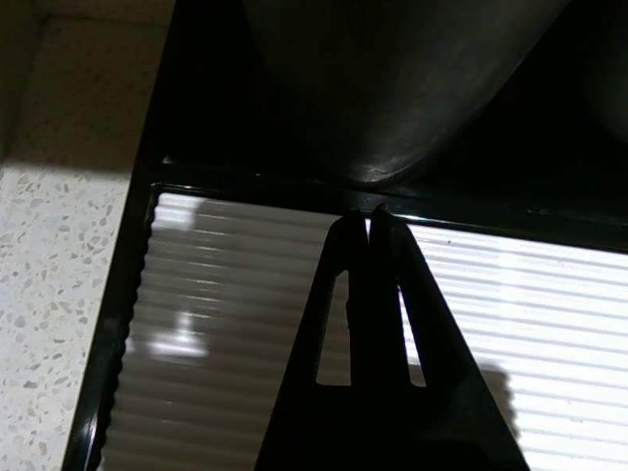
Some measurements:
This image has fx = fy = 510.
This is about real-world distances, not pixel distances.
Calculate the distance from the spot at pixel <17, 219> to the spot at pixel <45, 213>.
1.2 centimetres
Calculate the distance from the spot at pixel <487, 309> to the spot at pixel <614, 442>.
(A) 5.1 centimetres
(B) 8.8 centimetres
(A)
Calculate the distance from the spot at pixel <185, 349> to the spot at pixel <105, 211>.
(A) 5.3 centimetres
(B) 30.7 centimetres
(C) 9.5 centimetres
(D) 17.1 centimetres
(C)
I'd like to know which is nearer the camera: the spot at pixel <487, 309> or the spot at pixel <17, 219>.
(A) the spot at pixel <17, 219>
(B) the spot at pixel <487, 309>
(B)
The spot at pixel <614, 442> is how far from the camera?
(A) 8.1 centimetres
(B) 4.7 centimetres
(C) 14.1 centimetres
(C)
